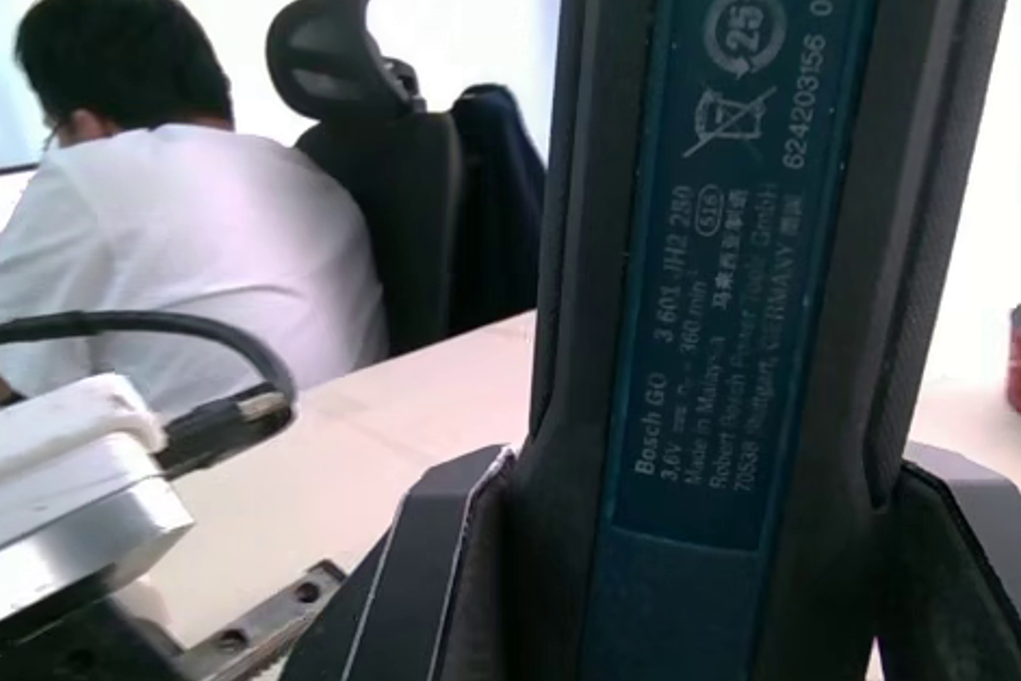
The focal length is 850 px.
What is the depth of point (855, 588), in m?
0.077
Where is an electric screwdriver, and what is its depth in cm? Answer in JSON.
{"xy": [770, 90], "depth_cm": 6.3}
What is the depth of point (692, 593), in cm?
7.5
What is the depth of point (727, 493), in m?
0.072
